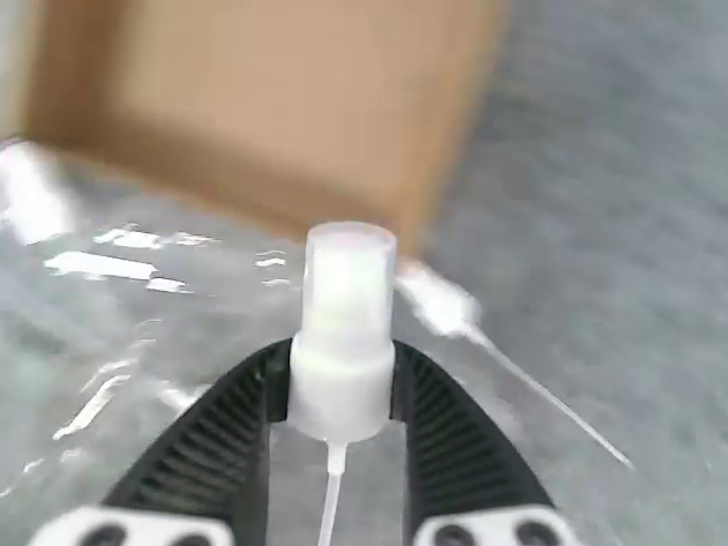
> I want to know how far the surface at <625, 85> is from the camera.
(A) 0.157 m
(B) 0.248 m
(B) 0.248 m
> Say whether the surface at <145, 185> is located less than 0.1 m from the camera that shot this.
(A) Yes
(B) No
(B) No
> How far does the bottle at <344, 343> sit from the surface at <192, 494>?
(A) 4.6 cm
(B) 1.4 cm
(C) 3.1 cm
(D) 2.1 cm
(A) 4.6 cm
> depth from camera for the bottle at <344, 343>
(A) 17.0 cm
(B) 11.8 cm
(B) 11.8 cm
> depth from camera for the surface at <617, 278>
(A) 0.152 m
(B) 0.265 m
(B) 0.265 m
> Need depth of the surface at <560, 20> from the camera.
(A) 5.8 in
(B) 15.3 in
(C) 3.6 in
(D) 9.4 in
(D) 9.4 in
